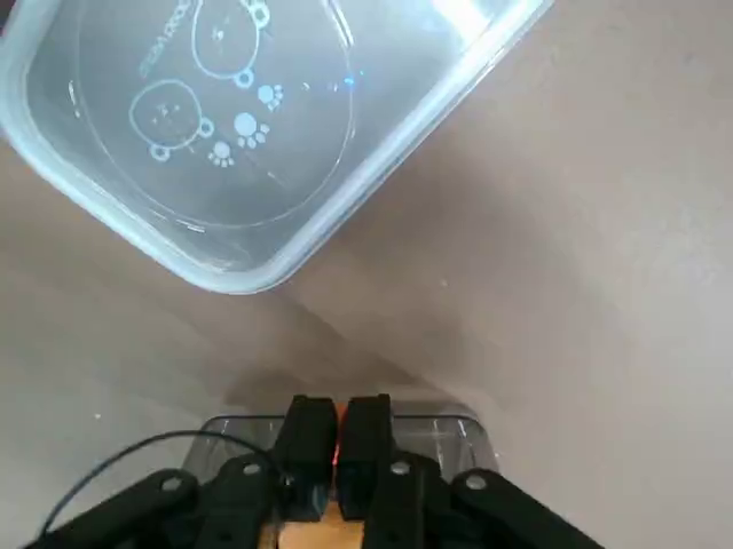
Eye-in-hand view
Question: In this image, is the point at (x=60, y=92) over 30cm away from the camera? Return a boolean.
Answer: False

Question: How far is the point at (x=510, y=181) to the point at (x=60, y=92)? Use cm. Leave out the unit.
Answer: 15.3

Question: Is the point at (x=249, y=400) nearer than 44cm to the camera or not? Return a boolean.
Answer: True

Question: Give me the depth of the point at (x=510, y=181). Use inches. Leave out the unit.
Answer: 6.1

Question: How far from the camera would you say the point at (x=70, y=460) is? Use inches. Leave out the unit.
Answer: 8.7

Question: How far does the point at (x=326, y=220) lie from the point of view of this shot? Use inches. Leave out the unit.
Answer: 6.4

